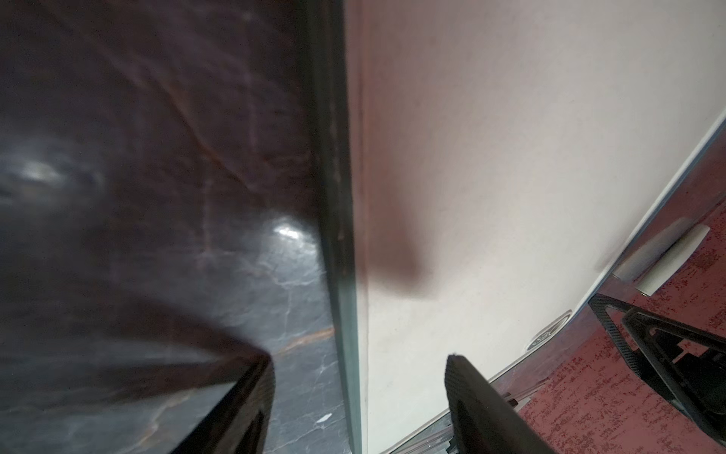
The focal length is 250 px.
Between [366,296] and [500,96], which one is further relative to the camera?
[366,296]

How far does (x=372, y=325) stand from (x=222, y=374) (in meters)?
0.055

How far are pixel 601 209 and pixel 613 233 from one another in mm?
73

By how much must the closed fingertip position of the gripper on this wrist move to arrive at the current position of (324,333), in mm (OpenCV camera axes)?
(-14, -10, 7)

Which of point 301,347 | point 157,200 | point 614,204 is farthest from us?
point 614,204

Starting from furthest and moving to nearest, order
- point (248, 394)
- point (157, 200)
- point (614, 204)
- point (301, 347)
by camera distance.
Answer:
point (614, 204), point (301, 347), point (248, 394), point (157, 200)

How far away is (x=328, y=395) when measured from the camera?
0.433ft

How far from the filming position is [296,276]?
0.261 ft

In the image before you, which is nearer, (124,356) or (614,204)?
(124,356)

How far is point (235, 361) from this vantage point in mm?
87

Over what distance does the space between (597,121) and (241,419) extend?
144 mm

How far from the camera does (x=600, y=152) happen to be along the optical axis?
10.1 centimetres

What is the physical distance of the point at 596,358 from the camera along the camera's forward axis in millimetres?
595

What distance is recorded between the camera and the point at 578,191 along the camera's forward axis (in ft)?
0.365

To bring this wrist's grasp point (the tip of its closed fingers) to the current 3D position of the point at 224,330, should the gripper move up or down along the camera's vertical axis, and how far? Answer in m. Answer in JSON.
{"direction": "up", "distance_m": 0.020}

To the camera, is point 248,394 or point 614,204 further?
point 614,204

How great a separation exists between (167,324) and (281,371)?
5.0cm

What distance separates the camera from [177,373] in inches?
3.07

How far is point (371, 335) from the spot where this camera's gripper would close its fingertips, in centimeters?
1.2

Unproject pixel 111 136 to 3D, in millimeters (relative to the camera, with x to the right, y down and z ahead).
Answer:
(-43, -14, 44)

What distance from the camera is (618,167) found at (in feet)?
0.384

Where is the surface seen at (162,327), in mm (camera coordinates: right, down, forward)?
(-53, 26, 68)

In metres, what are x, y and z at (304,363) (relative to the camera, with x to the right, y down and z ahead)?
(-0.023, 0.054, 0.106)

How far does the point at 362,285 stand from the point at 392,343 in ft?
0.148

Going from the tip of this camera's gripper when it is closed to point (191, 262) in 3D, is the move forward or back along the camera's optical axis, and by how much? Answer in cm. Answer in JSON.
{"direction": "back", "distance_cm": 3.3}

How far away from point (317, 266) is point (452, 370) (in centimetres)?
5.8

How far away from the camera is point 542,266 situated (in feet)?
0.461
